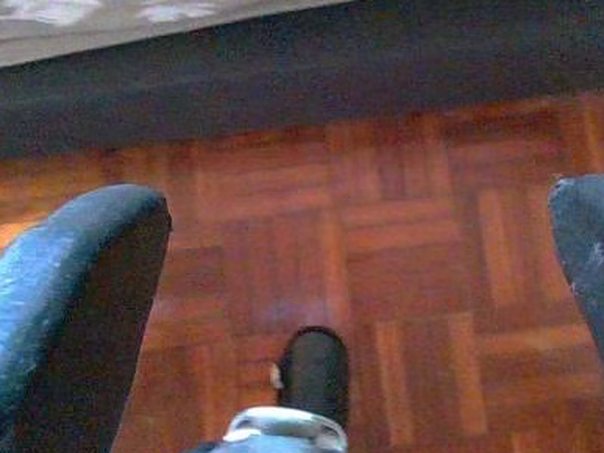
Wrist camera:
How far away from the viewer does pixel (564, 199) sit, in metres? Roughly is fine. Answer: 0.10 metres
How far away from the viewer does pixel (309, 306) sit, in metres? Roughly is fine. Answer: 0.69 metres
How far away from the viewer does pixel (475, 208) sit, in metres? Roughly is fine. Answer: 0.67 metres
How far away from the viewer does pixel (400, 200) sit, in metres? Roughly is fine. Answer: 0.68 metres
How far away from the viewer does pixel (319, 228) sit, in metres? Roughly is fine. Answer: 0.69 metres
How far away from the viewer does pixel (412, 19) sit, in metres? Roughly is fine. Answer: 0.42 metres
